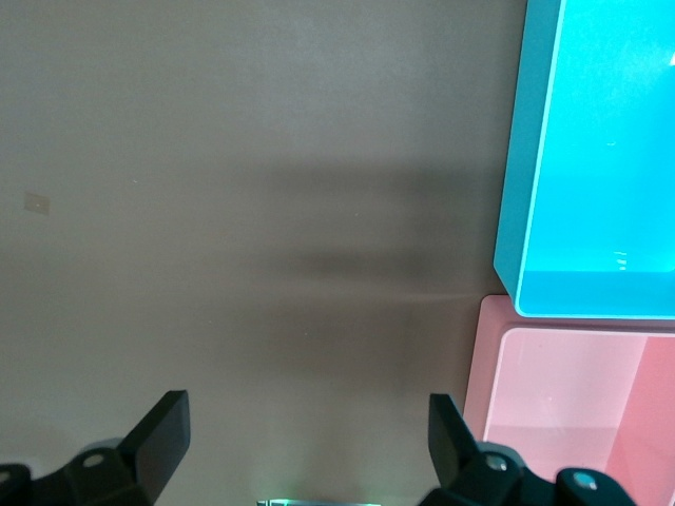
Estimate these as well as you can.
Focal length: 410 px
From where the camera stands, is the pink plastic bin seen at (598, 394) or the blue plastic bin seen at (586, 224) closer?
The blue plastic bin.

